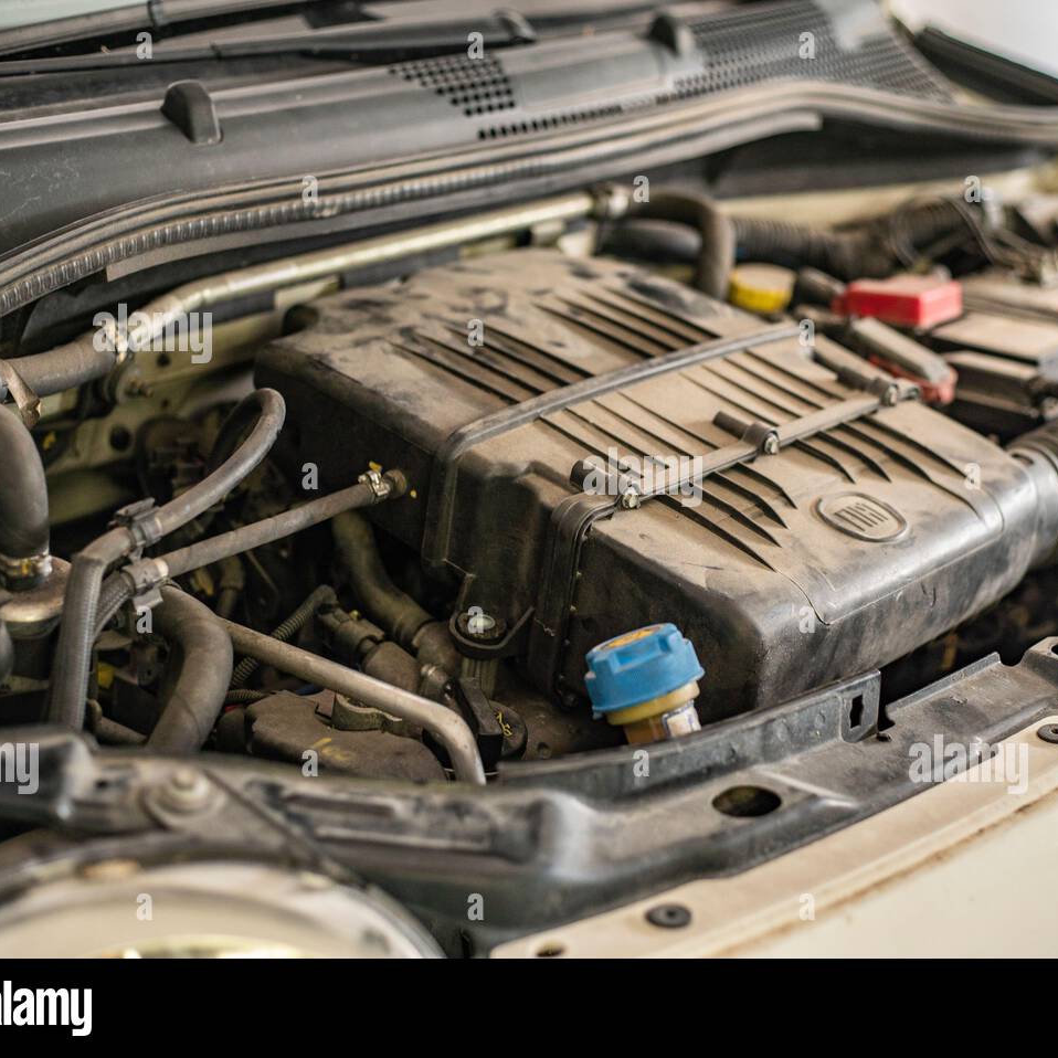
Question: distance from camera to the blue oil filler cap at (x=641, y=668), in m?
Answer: 1.15 m

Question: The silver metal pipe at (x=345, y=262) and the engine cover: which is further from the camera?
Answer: the silver metal pipe

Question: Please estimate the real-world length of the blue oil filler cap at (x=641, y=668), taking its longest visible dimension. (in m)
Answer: 0.06 m

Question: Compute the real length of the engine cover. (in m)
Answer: 0.47 m

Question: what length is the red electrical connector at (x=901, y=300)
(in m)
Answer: 0.09 m

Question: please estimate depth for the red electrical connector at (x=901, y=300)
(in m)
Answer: 1.62 m

